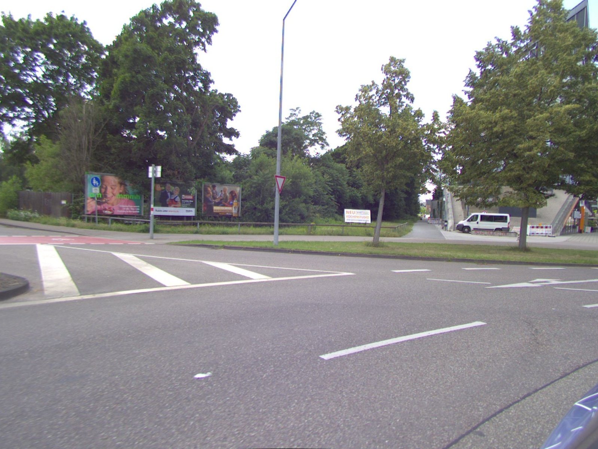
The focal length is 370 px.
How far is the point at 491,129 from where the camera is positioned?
18.3m

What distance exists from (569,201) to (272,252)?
1987 inches

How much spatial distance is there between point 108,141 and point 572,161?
1042 inches

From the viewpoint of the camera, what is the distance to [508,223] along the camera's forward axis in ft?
126

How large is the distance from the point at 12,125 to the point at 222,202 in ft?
77.6

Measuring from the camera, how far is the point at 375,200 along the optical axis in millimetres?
64075

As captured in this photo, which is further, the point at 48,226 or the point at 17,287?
the point at 48,226

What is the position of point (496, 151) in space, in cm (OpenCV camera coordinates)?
(998, -357, 1905)

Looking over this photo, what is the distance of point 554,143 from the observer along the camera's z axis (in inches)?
811

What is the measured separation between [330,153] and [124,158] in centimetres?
3964

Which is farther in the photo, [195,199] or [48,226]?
[195,199]

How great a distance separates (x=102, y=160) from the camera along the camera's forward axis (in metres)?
28.2

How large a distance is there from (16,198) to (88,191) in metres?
8.41

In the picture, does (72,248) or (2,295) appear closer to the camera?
(2,295)

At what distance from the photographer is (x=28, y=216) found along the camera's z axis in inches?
980

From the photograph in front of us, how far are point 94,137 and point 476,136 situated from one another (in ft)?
75.8

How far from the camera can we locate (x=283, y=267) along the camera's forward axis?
10.4 m

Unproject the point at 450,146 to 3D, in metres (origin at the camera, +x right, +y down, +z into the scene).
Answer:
(8.64, -4.25, 21.34)

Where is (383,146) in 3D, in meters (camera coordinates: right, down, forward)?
(4.12, -3.67, 18.33)

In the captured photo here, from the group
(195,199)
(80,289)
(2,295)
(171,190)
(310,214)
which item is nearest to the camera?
(2,295)

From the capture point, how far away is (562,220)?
43.7m

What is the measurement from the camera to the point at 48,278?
24.0 feet

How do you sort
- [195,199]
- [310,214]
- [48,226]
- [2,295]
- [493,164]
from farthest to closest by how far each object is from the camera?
[310,214] > [195,199] > [48,226] > [493,164] > [2,295]
